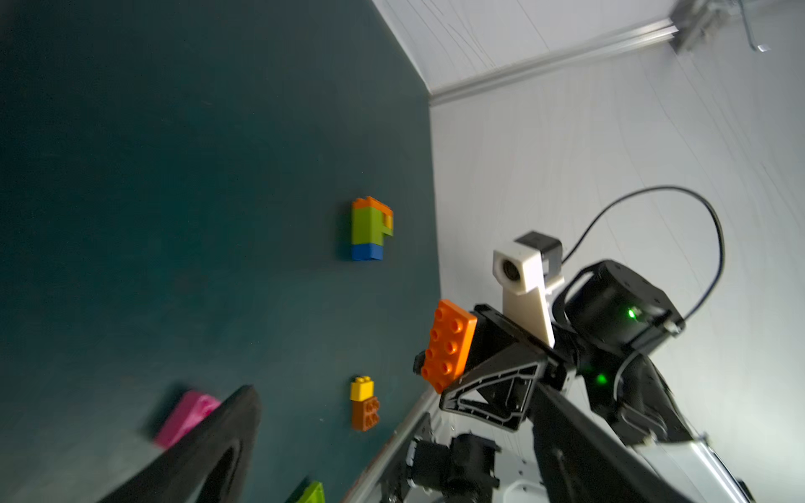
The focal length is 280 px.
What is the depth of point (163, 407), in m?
0.179
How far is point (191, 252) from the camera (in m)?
0.199
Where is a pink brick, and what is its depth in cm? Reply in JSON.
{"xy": [197, 405], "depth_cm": 18.1}
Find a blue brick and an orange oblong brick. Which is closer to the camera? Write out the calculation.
Blue brick: at (364, 252), depth ≈ 37.1 cm
Orange oblong brick: at (451, 332), depth ≈ 18.9 cm
Depths: 18.9 < 37.1
Closer to the camera: orange oblong brick
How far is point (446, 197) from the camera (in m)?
0.773
